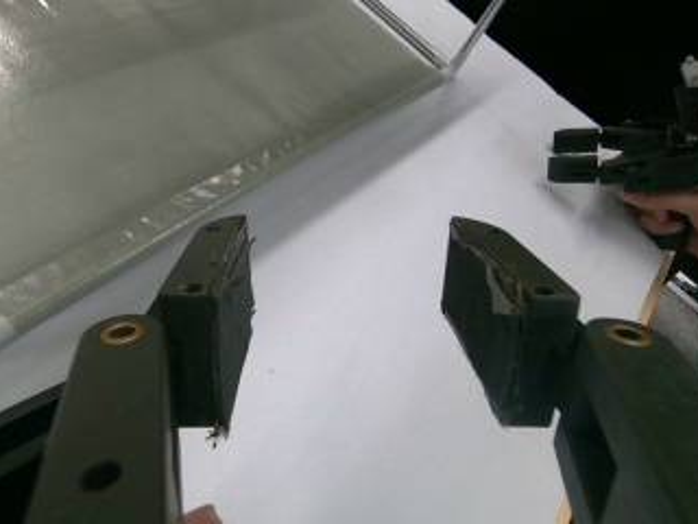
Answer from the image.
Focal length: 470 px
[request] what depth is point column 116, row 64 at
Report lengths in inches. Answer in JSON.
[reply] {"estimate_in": 12.7}
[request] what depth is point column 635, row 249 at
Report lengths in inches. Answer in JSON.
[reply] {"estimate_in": 18.3}
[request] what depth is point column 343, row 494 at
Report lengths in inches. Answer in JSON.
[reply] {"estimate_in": 9.5}
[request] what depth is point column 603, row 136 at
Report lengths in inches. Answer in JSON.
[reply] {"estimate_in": 18.8}
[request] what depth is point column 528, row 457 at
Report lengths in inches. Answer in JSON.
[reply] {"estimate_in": 11.8}
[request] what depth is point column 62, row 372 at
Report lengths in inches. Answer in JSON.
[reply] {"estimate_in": 8.5}
